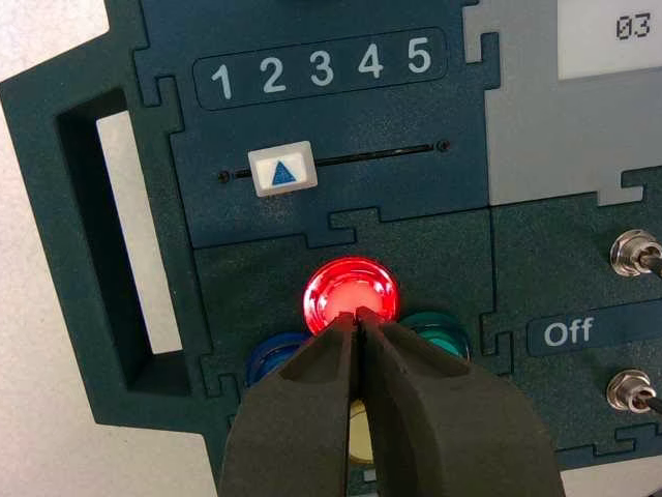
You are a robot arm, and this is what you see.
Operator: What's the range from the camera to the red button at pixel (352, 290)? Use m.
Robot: Around 0.149 m.
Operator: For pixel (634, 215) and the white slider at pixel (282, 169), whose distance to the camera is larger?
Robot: Pixel (634, 215) is further.
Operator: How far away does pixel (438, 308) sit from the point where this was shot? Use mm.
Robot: Maybe 158 mm.
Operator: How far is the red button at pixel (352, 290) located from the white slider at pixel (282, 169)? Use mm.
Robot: approx 47 mm
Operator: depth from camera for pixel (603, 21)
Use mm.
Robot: Pixel (603, 21) sits about 140 mm away.
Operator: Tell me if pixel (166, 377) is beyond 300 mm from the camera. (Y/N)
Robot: N
